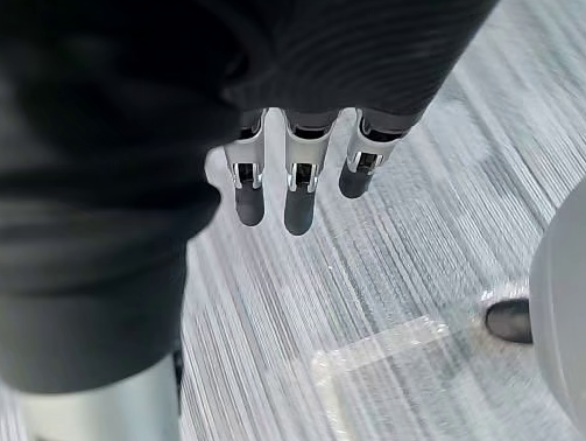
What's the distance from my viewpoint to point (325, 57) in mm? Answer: About 69 millimetres
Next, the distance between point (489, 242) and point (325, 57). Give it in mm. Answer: About 529 millimetres
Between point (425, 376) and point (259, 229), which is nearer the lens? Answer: Point (425, 376)
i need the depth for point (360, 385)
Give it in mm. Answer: About 549 millimetres
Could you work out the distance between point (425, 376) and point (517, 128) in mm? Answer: About 383 millimetres
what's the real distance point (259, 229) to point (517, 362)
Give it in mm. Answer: About 443 millimetres
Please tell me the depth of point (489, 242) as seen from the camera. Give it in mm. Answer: About 518 millimetres
